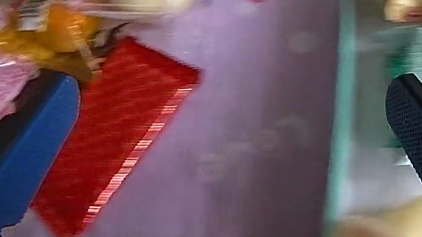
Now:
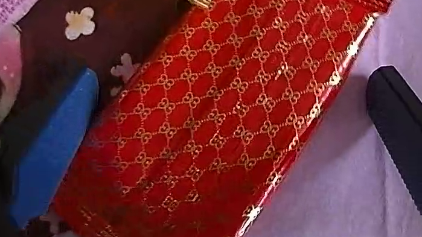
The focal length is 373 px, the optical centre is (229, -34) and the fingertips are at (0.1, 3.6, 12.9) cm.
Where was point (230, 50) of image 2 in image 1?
[98, 109]
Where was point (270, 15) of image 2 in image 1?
[122, 88]
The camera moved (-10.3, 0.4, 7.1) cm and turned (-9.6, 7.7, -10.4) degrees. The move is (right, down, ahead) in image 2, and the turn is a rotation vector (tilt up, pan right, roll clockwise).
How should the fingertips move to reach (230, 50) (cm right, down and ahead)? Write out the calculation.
Same point in image 1: (98, 109)
Lens distortion: too large to triangulate
Depth: about 10.9 cm
Right of the camera = (x - centre x) * depth / focal length = (230 - 229) * 10.9 / 373 = 0.0 cm
Down from the camera = (y - centre y) * depth / focal length = (50 - (-34)) * 10.9 / 373 = 2.5 cm
Offset = (right, down, depth) - fingertips = (0.0, 2.5, 10.9) - (0.1, 3.6, 12.9) = (-0.1, -1.1, -2.0) cm
Would the fingertips close on that exact spot? maybe
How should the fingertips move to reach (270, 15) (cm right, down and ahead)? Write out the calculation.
Same point in image 1: (122, 88)
Lens distortion: too large to triangulate
Depth: about 11.5 cm
Right of the camera = (x - centre x) * depth / focal length = (270 - 229) * 11.5 / 373 = 1.3 cm
Down from the camera = (y - centre y) * depth / focal length = (15 - (-34)) * 11.5 / 373 = 1.5 cm
Offset = (right, down, depth) - fingertips = (1.3, 1.5, 11.5) - (0.1, 3.6, 12.9) = (1.2, -2.1, -1.4) cm
Would the fingertips close on that exact spot? no
